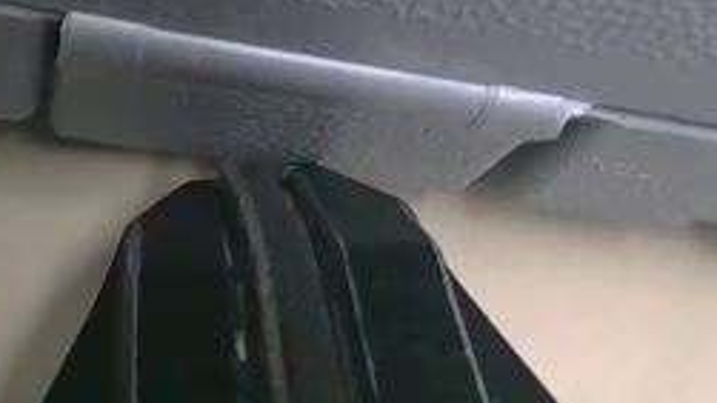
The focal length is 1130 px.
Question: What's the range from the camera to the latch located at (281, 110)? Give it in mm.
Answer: approximately 86mm

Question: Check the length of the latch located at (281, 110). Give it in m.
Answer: approximately 0.036m

